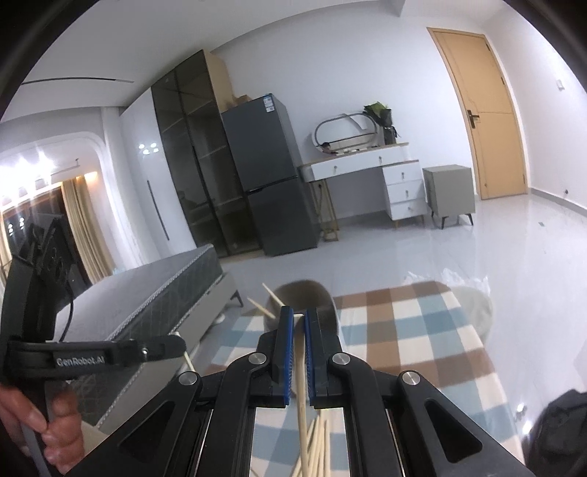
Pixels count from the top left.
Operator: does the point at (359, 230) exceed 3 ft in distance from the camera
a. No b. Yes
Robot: b
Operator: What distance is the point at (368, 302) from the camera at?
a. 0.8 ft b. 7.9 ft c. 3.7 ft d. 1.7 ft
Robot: d
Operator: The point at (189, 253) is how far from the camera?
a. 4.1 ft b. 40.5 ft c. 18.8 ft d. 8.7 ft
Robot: a
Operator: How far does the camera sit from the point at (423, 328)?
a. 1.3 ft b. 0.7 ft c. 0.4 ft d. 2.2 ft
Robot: a
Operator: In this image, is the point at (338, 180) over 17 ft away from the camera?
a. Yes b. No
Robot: b
